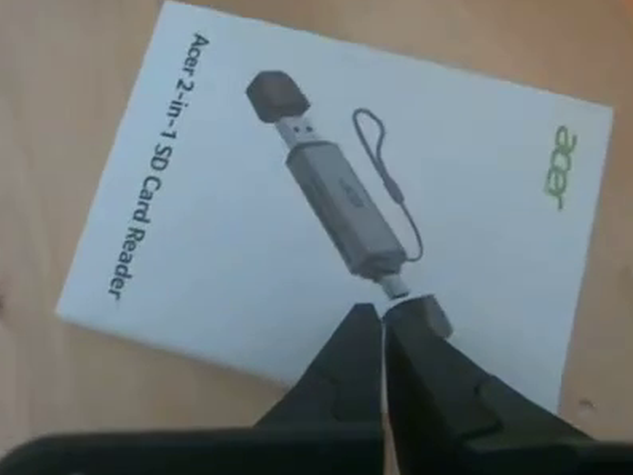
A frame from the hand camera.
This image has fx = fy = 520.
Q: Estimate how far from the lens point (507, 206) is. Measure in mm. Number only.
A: 128
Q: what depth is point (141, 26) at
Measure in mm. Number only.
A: 165
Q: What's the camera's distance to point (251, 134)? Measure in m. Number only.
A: 0.136
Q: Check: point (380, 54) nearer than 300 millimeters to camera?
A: yes
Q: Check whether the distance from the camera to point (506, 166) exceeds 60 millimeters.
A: yes
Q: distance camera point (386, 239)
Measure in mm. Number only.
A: 127
